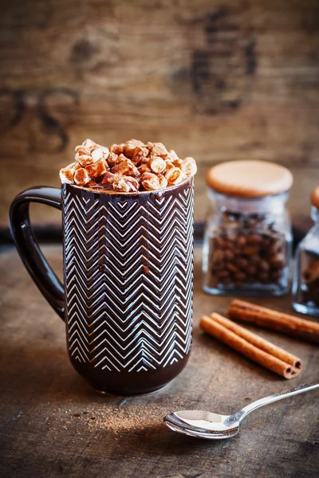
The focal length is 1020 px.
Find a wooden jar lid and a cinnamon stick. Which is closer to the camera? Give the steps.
Wooden jar lid: pixel (250, 178), depth: about 78.3 cm
Cinnamon stick: pixel (251, 346), depth: about 71.0 cm
Depths: 71.0 < 78.3
Closer: cinnamon stick
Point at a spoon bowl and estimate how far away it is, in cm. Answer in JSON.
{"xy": [202, 424], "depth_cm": 62.7}
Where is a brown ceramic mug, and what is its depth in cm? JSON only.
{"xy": [118, 281], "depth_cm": 62.4}
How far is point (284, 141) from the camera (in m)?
0.958
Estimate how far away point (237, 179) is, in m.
0.781
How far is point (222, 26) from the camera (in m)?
0.902
